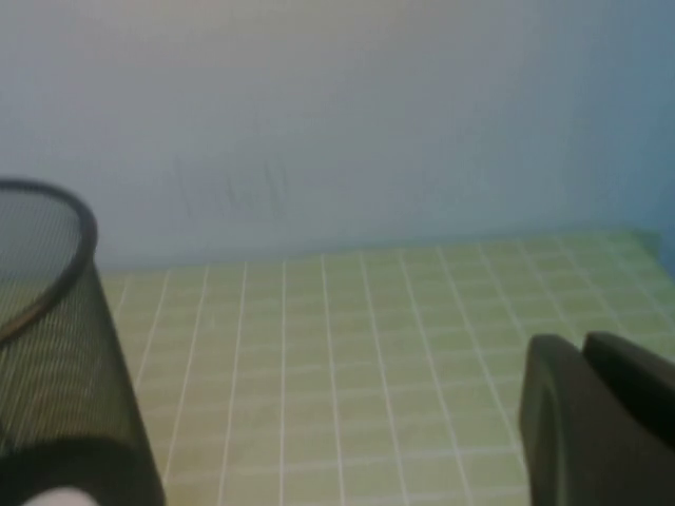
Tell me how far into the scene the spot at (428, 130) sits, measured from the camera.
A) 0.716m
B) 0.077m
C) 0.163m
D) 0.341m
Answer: A)
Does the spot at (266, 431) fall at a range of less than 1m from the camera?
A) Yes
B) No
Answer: A)
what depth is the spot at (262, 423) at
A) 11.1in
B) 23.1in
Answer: B)
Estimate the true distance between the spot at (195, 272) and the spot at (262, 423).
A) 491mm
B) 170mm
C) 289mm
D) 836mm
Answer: C)
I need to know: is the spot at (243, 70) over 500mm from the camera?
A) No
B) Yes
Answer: B)
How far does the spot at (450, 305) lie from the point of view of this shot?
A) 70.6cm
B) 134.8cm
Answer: A)
